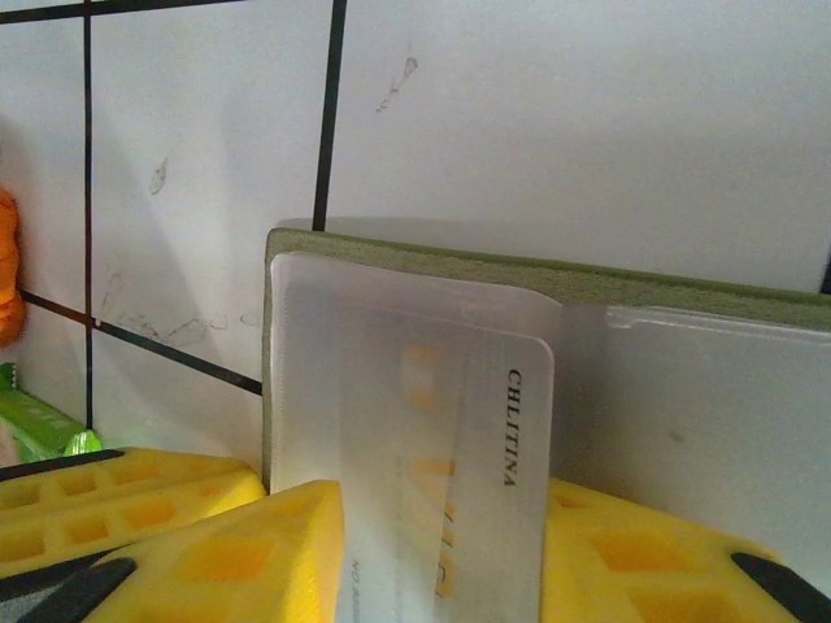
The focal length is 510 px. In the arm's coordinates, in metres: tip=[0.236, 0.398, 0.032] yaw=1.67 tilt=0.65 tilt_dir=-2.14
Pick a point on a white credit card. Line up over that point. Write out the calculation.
White credit card: pixel (507, 469)
Going straight down, the gripper lands at: (435, 499)
Error right in the image ≈ 0.015 m
Error up in the image ≈ 0.010 m
Image right, in the arm's axes = (cos(yaw), sin(yaw)) = (cos(1.67), sin(1.67)) = (-0.099, 0.995)
Image up, in the arm's axes = (-sin(yaw), cos(yaw)) = (-0.995, -0.099)
Move = error right × image right + error up × image up = 0.015 × (-0.099, 0.995) + 0.010 × (-0.995, -0.099) = (-0.011, 0.014) m
New position = tip + move = (0.236, 0.398) + (-0.011, 0.014) = (0.225, 0.412) m
Distance to move = √((-0.011)² + 0.014²) = 0.018 m
Lined up before moving (within 0.02 m)? 0.018 < 0.02, so yes
